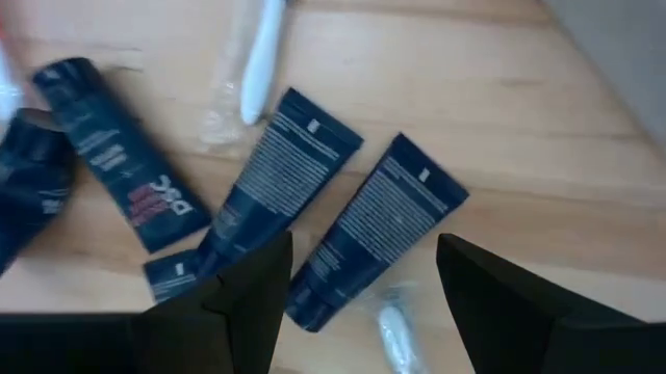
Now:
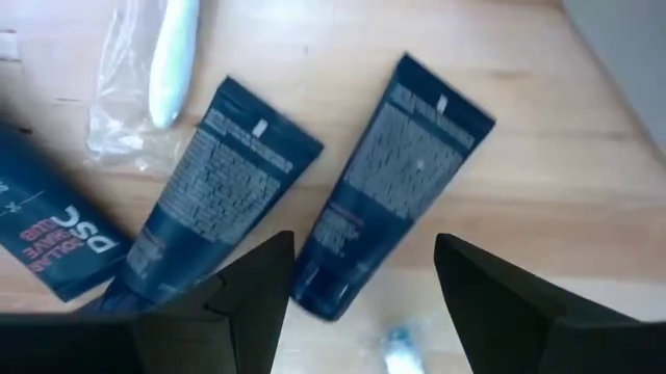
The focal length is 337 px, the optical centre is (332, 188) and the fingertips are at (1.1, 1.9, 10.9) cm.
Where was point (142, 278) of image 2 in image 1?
[222, 240]
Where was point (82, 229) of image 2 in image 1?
[169, 193]
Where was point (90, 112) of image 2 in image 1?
[203, 111]
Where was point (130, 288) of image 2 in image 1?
[213, 247]
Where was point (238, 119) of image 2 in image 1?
[298, 120]
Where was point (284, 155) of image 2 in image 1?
[332, 146]
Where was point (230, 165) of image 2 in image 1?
[291, 154]
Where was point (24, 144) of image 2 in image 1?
[135, 129]
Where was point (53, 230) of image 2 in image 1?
[150, 193]
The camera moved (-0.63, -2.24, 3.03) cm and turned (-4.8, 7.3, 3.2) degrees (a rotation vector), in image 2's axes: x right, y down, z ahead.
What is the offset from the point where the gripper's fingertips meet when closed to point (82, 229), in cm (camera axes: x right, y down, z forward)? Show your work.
Match in image 1: (169, 193)
Lens distortion: small
With the camera's turn undone = (169, 193) rotated by (4.8, -7.3, -3.2) degrees = (112, 175)
Shift in y = 175 - 229 = -54 px
Pixels from centre = 175 - 188 = -13 px
Depth = (focal length * move down - pixels from centre * move ahead) / shift = (337 * (-2.24) - (-13) * 3.03) / (-54) = (-754.88 - (-39.39)) / (-54) = -715.49 / (-54) = 13.2 cm
Right of the camera = (x - centre x) * depth / focal length = (82 - 332) * 13.2 / 337 = -9.8 cm
Down from the camera = (y - centre y) * depth / focal length = (229 - 188) * 13.2 / 337 = 1.6 cm
Offset = (right, down, depth) - fingertips = (-9.8, 1.6, 13.2) - (1.1, 1.9, 10.9) = (-10.9, -0.3, 2.3) cm
Would closing now pinch that exact spot? no
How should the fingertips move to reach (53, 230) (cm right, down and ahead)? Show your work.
Match in image 1: (150, 193)
Lens distortion: small
With the camera's turn undone = (150, 193) rotated by (4.8, -7.3, -3.2) degrees = (90, 176)
Shift in y = 176 - 230 = -54 px
Pixels from centre = 176 - 188 = -12 px
Depth = (focal length * move down - pixels from centre * move ahead) / shift = (337 * (-2.24) - (-12) * 3.03) / (-54) = (-754.88 - (-36.36)) / (-54) = -718.52 / (-54) = 13.3 cm
Right of the camera ≈ -11.2 cm
Down from the camera ≈ 1.6 cm
Offset = (right, down, depth) - fingertips = (-11.2, 1.6, 13.3) - (1.1, 1.9, 10.9) = (-12.3, -0.3, 2.4) cm
Would closing now pinch that exact spot? no
